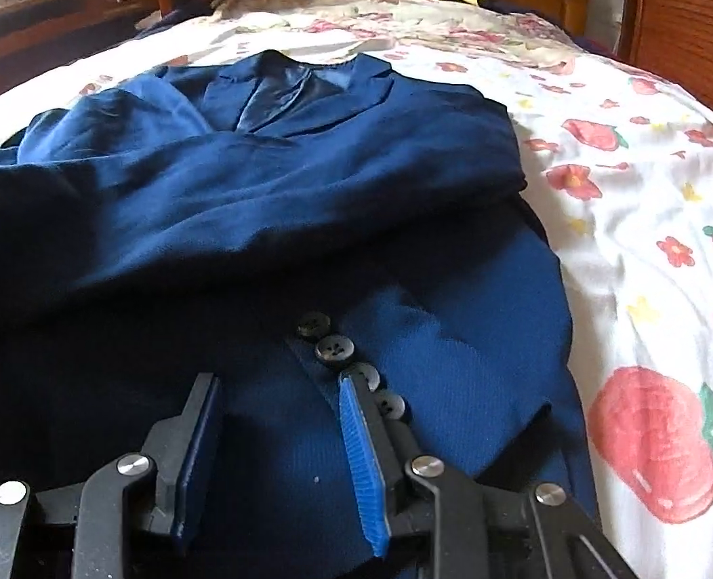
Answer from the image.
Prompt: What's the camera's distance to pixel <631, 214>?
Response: Looks like 0.25 m.

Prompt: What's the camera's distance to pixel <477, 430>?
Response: Looks like 0.11 m.

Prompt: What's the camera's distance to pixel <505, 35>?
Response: Looks like 0.94 m.

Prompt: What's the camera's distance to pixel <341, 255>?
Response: Looks like 0.17 m.

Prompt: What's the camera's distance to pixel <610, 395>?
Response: Looks like 0.14 m.

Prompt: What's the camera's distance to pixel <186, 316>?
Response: Looks like 0.13 m.

